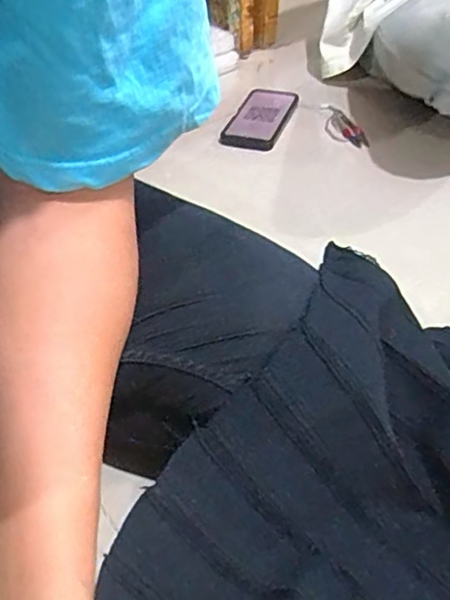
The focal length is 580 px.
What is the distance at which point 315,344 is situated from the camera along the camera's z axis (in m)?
0.374

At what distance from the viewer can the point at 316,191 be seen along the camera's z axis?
1.157m

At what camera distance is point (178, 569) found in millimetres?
371

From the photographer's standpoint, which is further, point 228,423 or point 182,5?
point 228,423

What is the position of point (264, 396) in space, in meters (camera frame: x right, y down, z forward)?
(0.024, 0.061, 0.370)

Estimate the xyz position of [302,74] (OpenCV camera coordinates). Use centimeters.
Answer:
(13.2, -38.9, 101.4)

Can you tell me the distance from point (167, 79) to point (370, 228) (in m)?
0.783

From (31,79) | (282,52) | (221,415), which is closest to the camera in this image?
(31,79)

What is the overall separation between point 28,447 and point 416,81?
2.060ft

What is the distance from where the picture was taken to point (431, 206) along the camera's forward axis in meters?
0.922

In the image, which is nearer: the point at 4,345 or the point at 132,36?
the point at 132,36

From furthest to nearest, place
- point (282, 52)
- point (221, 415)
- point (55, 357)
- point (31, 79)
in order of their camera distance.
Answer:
1. point (282, 52)
2. point (221, 415)
3. point (55, 357)
4. point (31, 79)

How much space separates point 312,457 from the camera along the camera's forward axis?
1.293ft

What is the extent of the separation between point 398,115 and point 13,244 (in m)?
0.732

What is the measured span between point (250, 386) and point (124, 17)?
0.219 meters

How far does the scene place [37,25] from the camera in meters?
0.251

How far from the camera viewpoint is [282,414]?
0.375m

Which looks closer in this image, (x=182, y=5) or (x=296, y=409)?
(x=182, y=5)

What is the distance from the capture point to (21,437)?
0.305 meters

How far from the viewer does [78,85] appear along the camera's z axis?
27.7 centimetres

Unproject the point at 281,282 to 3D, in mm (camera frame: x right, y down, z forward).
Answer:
(38, -12, 406)

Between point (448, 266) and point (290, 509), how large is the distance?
60.4cm

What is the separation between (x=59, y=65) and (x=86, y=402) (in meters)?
0.174
